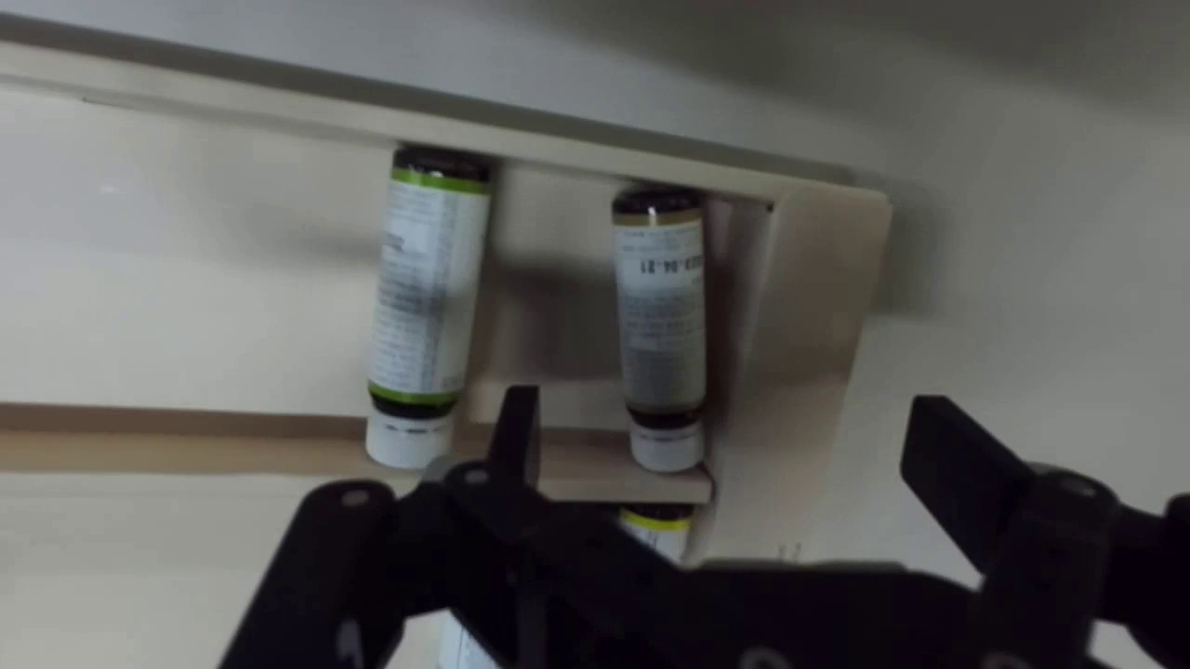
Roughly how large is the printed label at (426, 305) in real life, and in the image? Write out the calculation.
Real size: about 5.3 cm
Edge pixels: (415, 400), (440, 189)
Size in pixels = sqrt((440 - 415)^2 + (400 - 189)^2) = 212 px
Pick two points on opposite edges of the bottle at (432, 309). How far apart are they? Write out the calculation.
Real size: about 2.4 cm
Edge pixels: (376, 303), (473, 314)
Size in pixels = sqrt((473 - 376)^2 + (314 - 303)^2) = 98 px
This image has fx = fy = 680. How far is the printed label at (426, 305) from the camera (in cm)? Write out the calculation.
Distance = focal length * real size / size in pixels = 680 * 5.3 / 212 = 17.0 cm
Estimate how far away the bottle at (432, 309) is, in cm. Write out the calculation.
Distance = focal length * real size / size in pixels = 680 * 2.4 / 98 = 16.7 cm
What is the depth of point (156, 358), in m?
0.168
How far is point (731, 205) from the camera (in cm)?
19.2
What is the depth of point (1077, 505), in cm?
11.0
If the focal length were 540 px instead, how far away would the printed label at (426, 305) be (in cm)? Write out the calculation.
Distance = focal length * real size / size in pixels = 540 * 5.3 / 212 = 13.5 cm
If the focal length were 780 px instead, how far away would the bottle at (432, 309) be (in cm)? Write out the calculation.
Distance = focal length * real size / size in pixels = 780 * 2.4 / 98 = 19.1 cm
